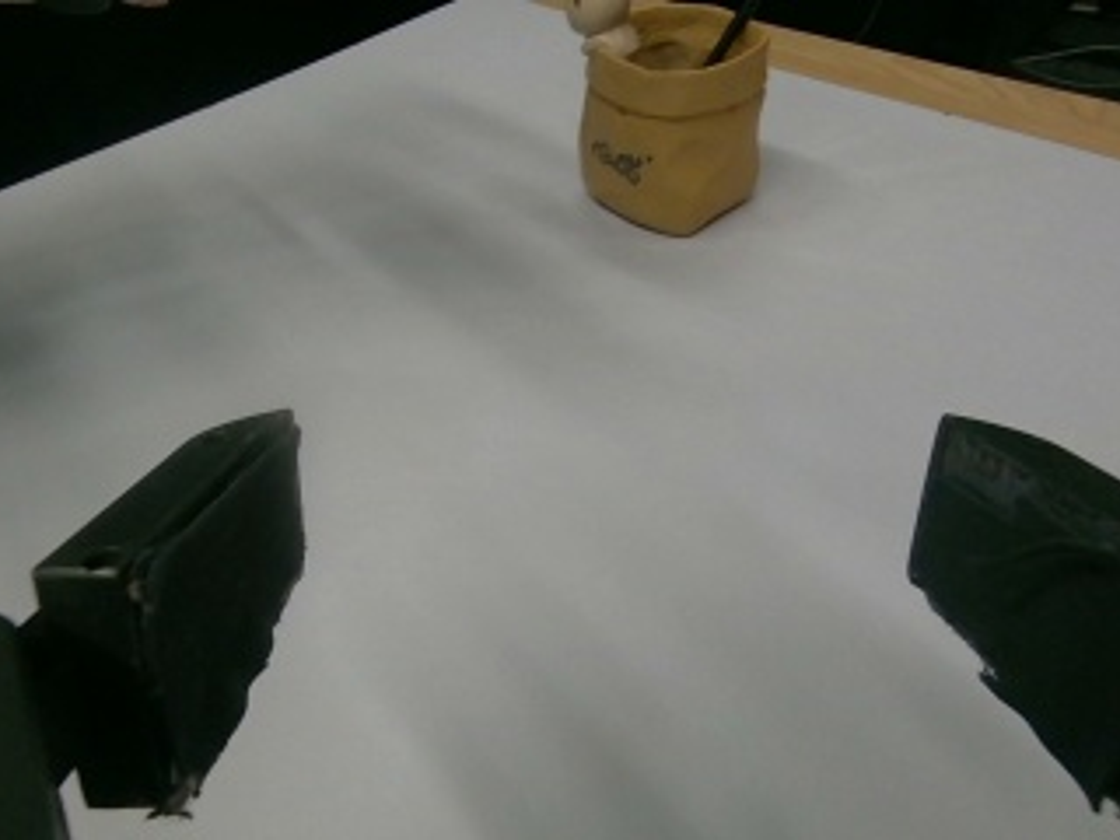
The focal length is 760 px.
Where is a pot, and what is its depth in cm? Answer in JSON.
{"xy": [673, 113], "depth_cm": 30.8}
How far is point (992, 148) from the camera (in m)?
0.366
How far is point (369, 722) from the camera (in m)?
0.212
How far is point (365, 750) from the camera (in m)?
0.206
